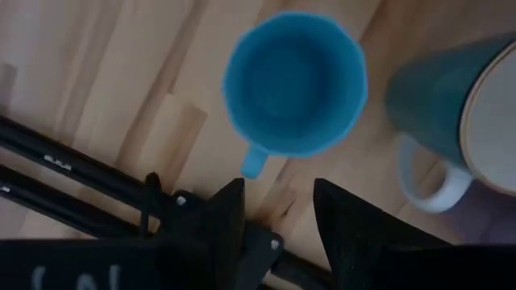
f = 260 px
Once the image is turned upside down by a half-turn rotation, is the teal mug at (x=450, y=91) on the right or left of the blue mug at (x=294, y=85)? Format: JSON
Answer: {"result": "left"}
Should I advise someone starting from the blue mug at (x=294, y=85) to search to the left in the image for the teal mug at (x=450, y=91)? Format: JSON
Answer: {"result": "no"}
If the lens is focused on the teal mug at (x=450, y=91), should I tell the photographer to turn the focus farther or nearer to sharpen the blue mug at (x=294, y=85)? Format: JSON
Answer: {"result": "farther"}
